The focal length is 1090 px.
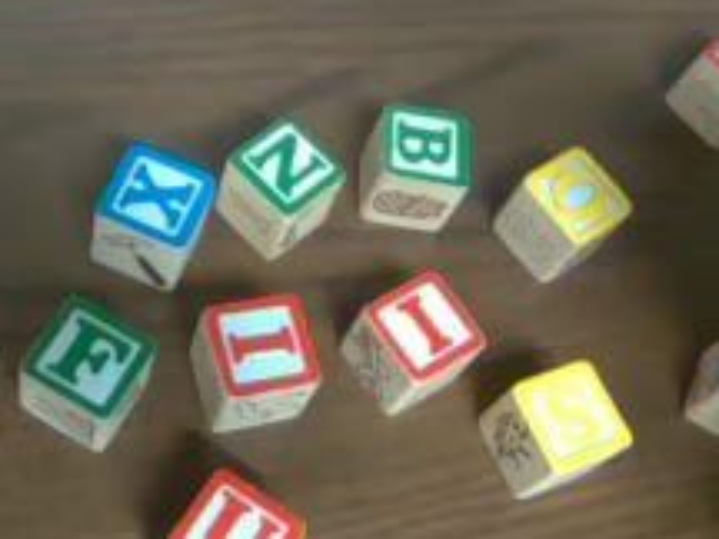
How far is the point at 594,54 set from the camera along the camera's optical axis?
45.9cm

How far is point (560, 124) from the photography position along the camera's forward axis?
0.437 metres

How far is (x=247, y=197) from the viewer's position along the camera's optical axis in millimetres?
354

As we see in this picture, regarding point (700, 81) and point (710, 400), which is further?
point (700, 81)

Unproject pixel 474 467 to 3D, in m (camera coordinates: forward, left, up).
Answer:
(0.357, -0.036, -0.065)

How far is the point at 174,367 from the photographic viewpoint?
0.344 meters

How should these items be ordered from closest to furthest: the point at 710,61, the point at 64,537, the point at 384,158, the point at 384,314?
1. the point at 64,537
2. the point at 384,314
3. the point at 384,158
4. the point at 710,61

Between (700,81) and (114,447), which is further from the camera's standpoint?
(700,81)

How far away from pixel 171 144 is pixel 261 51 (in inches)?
2.25

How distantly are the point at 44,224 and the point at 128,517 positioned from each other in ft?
0.341

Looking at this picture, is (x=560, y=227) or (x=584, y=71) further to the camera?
(x=584, y=71)

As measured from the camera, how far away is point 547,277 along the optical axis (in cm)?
39.6

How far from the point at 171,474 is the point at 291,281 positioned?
0.265 ft

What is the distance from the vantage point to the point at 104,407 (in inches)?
11.80

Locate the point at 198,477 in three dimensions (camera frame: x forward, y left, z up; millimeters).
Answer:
(330, 50, -64)

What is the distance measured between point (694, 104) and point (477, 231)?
11.3 cm

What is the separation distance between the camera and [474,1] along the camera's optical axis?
45.6 cm

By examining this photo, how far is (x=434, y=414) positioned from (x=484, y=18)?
17.7cm

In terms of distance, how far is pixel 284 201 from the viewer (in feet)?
1.146

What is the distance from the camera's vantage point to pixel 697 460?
38.2 centimetres

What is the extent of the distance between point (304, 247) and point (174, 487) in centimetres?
9.8

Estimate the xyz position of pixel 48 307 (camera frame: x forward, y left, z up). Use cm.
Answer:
(34.1, 10.1, -1.2)

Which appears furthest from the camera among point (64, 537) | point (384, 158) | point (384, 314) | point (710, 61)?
point (710, 61)
